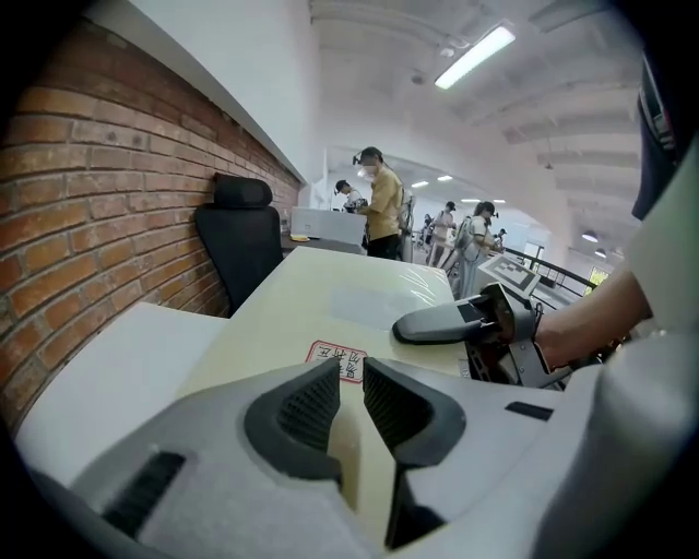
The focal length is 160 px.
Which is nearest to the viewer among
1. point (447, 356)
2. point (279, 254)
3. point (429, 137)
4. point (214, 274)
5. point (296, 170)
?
point (447, 356)

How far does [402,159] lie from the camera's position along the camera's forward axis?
2483 mm

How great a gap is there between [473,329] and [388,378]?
0.11 m

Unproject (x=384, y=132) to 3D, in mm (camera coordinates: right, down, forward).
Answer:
(621, -2496, 2213)

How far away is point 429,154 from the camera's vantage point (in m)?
2.40

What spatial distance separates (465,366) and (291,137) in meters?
1.70

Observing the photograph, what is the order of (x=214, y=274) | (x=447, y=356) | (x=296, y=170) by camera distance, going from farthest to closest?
(x=296, y=170), (x=214, y=274), (x=447, y=356)

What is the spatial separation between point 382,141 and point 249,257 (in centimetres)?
292.7

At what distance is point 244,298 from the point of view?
2.255 ft

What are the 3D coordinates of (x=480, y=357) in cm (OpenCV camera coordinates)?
(15.4, 9.1, 15.2)

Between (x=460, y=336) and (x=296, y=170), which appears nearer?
(x=460, y=336)

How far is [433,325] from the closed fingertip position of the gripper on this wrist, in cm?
7.3

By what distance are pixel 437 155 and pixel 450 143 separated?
41.0cm

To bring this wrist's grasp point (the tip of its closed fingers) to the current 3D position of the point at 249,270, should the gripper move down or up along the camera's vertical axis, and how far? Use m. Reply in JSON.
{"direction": "up", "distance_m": 0.100}

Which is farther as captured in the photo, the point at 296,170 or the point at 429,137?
the point at 429,137

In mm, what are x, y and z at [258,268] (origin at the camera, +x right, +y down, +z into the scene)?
(-461, -61, 786)

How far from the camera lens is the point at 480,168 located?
2.50 m

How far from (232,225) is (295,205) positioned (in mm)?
1950

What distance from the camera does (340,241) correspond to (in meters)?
1.40

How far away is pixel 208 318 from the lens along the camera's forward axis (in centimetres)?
31.0

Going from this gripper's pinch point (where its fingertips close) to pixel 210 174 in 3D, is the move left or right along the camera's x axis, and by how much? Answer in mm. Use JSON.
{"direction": "left", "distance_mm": 610}

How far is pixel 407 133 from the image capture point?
2.22m

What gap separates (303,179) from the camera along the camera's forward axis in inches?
80.10

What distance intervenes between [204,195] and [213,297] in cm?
47.2

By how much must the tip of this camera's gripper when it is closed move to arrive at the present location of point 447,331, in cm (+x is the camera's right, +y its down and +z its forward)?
(8.0, -0.8, 2.0)

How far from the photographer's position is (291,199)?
2.04 metres

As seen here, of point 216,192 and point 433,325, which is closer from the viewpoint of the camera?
point 433,325
